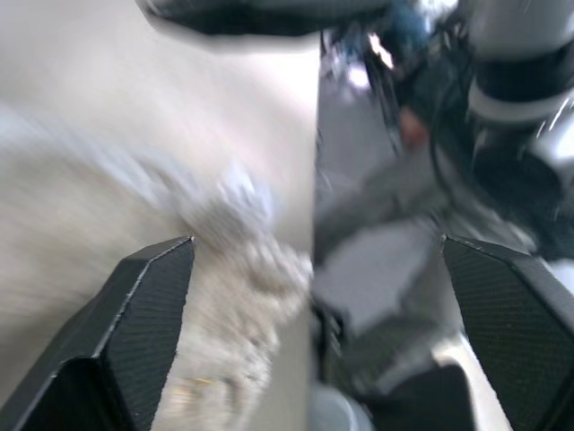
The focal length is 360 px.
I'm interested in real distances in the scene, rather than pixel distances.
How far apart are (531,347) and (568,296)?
0.038 ft

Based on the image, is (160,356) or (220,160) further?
(220,160)

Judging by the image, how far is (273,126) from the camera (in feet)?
0.924

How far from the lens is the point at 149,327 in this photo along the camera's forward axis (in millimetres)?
72

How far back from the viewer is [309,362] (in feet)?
0.641

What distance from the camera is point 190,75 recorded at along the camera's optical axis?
0.235m

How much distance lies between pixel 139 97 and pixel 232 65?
113 millimetres

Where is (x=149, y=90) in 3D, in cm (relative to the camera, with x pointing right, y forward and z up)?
(-7.9, 19.9, 7.2)

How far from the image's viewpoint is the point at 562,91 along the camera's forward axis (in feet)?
0.669

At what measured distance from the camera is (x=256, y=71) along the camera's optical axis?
303 mm

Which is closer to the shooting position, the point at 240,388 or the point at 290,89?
the point at 240,388

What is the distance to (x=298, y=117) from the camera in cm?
32.0

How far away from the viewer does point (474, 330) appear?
8.5cm

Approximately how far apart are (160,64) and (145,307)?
7.59 inches

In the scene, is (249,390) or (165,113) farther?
(165,113)

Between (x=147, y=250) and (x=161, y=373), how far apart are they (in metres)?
0.029

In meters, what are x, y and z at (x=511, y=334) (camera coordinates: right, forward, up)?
(0.046, 0.071, -0.024)
